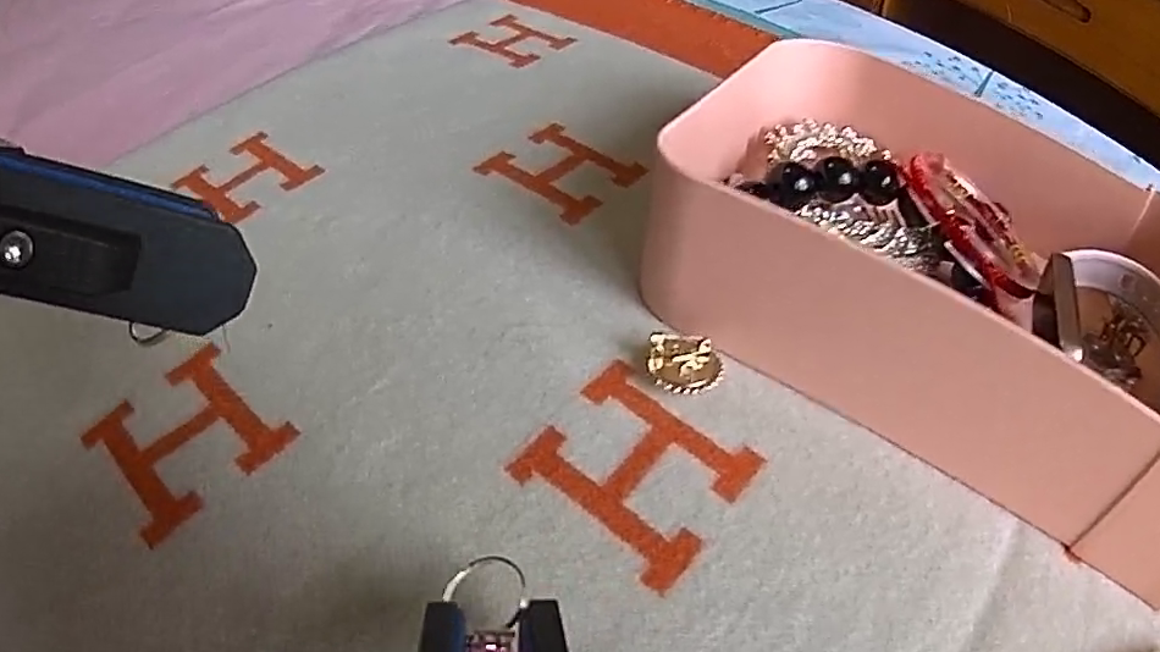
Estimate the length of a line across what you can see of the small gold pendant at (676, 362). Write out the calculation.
True size ≈ 1.9 cm
Endpoints: (646, 357), (721, 371)
Apparent size = sqrt((721 - 646)^2 + (371 - 357)^2) = 76 px
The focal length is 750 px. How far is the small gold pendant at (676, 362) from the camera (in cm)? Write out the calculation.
Depth = focal length * true size / apparent size = 750 * 1.9 / 76 = 18.8 cm
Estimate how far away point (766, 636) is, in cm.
13.6
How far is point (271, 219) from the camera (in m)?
0.225
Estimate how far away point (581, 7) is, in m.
0.333
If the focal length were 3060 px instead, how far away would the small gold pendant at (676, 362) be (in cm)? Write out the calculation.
Depth = focal length * true size / apparent size = 3060 * 1.9 / 76 = 76.5 cm
